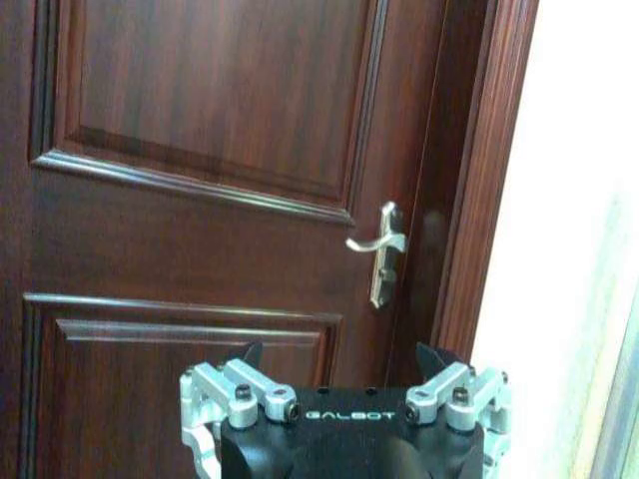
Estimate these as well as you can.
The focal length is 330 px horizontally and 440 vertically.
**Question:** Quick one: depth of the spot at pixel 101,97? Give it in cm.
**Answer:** 39.6 centimeters

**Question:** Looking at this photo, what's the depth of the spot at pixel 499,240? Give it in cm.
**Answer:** 54.7 centimeters

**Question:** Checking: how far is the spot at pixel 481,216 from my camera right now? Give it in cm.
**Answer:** 49.4 centimeters

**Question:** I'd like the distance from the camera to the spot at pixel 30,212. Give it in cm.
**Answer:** 38.7 centimeters

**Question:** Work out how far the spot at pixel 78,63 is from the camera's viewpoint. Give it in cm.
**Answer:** 38.3 centimeters

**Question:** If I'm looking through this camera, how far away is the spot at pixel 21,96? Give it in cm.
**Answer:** 36.9 centimeters

